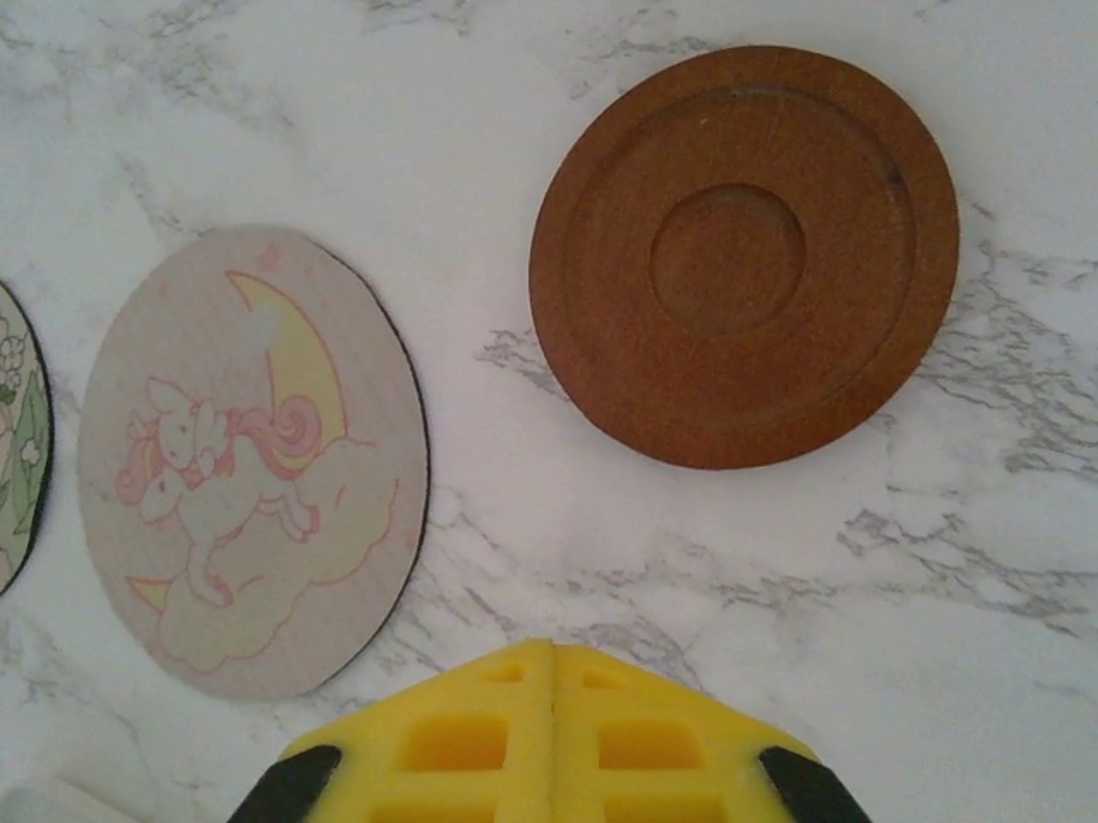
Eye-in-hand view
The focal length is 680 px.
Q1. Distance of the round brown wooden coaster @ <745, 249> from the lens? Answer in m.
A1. About 0.18 metres.

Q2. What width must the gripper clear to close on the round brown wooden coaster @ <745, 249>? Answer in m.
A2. About 0.11 metres.

